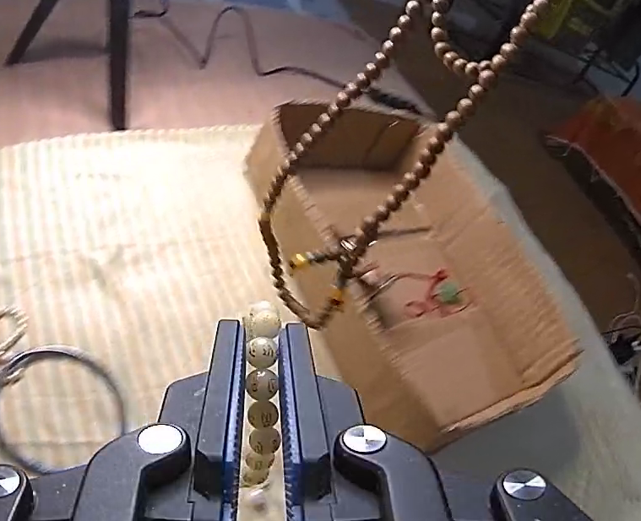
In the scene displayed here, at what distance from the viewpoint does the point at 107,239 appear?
307mm

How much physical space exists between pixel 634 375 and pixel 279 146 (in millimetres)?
1072

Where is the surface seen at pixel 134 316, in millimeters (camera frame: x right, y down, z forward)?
(-105, 33, 283)

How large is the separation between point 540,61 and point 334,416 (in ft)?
9.226

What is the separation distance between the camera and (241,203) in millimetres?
380

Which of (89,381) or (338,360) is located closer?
(89,381)

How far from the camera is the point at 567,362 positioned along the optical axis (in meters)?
0.353

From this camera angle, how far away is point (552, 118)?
1.967 meters

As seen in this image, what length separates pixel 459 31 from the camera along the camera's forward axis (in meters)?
2.132

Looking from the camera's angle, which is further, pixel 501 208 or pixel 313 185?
pixel 501 208

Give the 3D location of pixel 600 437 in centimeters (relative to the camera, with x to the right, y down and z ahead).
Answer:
(25.1, 16.1, 39.7)

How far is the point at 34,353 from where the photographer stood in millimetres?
239

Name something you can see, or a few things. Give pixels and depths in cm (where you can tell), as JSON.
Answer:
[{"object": "cream bead bracelet", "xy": [261, 391]}, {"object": "dark bangle", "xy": [54, 404]}, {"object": "tripod", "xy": [120, 10], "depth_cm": 33.5}, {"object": "open cardboard box", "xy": [468, 349], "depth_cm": 38.1}]

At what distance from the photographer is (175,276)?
0.313 m

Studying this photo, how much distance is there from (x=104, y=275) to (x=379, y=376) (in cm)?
16.9

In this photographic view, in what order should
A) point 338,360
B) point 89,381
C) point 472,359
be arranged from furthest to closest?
point 472,359
point 338,360
point 89,381

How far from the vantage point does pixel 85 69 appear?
40.6 cm

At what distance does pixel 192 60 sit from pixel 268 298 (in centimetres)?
28.4
